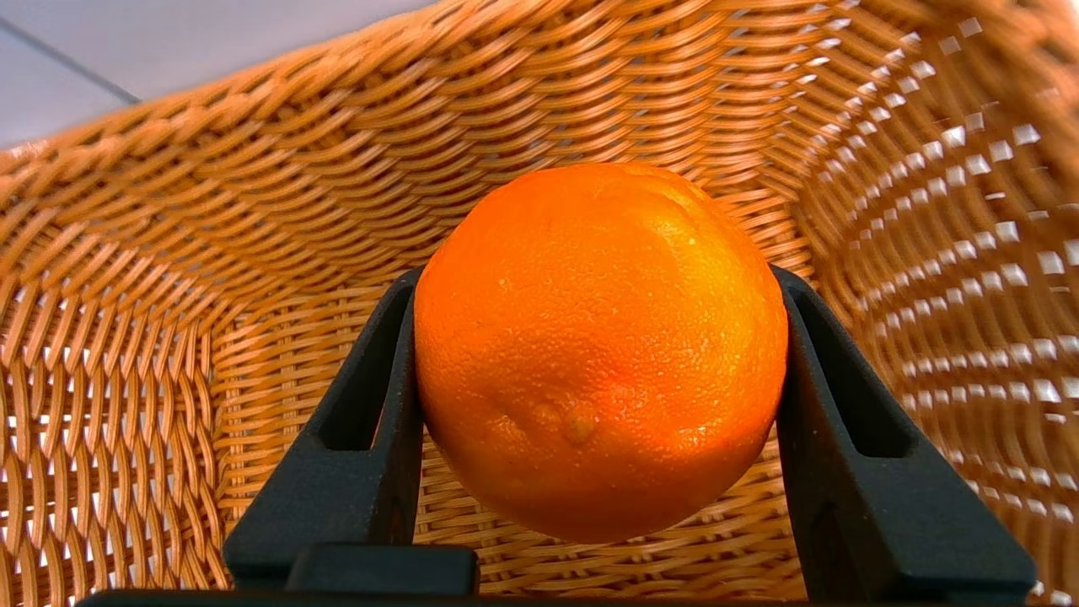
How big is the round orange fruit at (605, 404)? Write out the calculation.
Actual span ≈ 6.7 cm
Opposite edges: (590, 165), (614, 541)
Apparent span = √((614 − 590)² + (541 − 165)²) = 377 px
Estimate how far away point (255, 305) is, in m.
0.22
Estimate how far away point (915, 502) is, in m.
0.07
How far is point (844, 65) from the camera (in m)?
0.15
